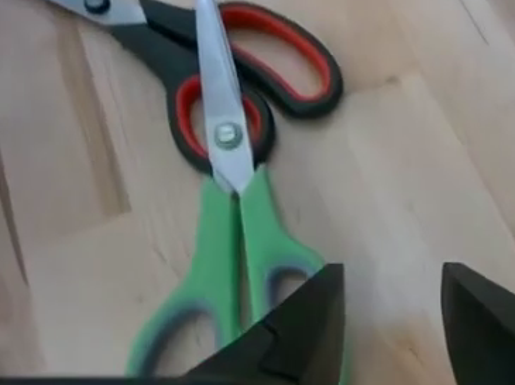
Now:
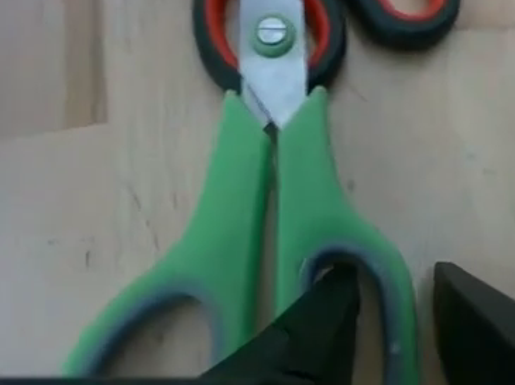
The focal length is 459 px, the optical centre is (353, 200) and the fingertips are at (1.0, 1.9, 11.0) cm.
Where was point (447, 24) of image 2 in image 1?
[338, 94]
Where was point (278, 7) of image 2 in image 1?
[229, 117]
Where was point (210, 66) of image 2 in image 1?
[190, 160]
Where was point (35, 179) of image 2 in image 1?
[95, 256]
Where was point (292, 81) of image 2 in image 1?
[244, 162]
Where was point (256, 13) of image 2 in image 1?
[215, 123]
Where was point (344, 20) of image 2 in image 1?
[269, 106]
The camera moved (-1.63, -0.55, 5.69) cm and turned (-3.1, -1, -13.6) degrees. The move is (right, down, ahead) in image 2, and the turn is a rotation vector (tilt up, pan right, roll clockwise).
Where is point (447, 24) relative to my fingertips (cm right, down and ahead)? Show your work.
Same point in image 1: (338, 94)
Lens distortion: small
Corrected for the turn = (338, 94) rotated by (3.1, 1, 13.6) degrees = (374, 68)
Shift in x = 374 - 447 = -73 px
Pixels from centre = 374 - 353 = 21 px
Depth = (focal length × move right - pixels from centre × move ahead) / shift = (459 × (-1.63) - 21 × 5.69) / (-73) = (-748.17 - 119.49) / (-73) = -867.66 / (-73) = 11.9 cm
Right of the camera = (x - centre x) × depth / focal length = (447 - 353) × 11.9 / 459 = 2.4 cm
Down from the camera = (y - centre y) × depth / focal length = (24 - 200) × 11.9 / 459 = -4.6 cm
Offset = (right, down, depth) - fingertips = (2.4, -4.6, 11.9) - (1.0, 1.9, 11.0) = (1.4, -6.5, 0.9) cm
Between the fingers? no
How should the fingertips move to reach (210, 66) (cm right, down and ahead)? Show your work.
Same point in image 1: (190, 160)
Lens distortion: small
Corrected for the turn = (190, 160) rotated by (3.1, 1, 13.6) degrees = (214, 99)
Shift in y = 99 - 66 = 33 px
Pixels from centre = 99 - 200 = -101 px
Depth = (focal length × move down - pixels from centre × move ahead) / shift = (459 × (-0.55) - (-101) × 5.69) / 33 = (-252.45 - (-574.69)) / 33 = 322.24 / 33 = 9.8 cm
Right of the camera = (x - centre x) × depth / focal length = (210 - 353) × 9.8 / 459 = -3.1 cm
Down from the camera = (y - centre y) × depth / focal length = (66 - 200) × 9.8 / 459 = -2.9 cm
Offset = (right, down, depth) - fingertips = (-3.1, -2.9, 9.8) - (1.0, 1.9, 11.0) = (-4.1, -4.8, -1.2) cm
Between the fingers? no
